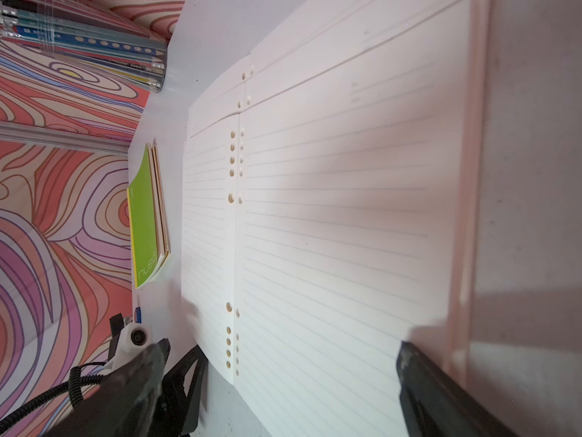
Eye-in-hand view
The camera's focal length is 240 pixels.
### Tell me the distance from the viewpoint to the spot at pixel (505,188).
About 0.08 m

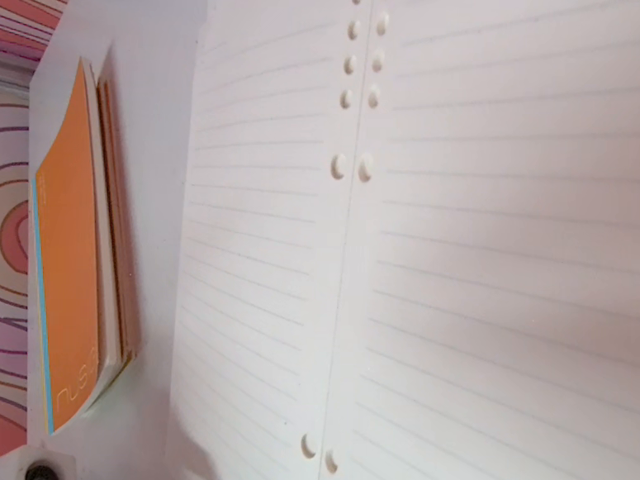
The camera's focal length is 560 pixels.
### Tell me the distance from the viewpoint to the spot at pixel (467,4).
About 0.15 m

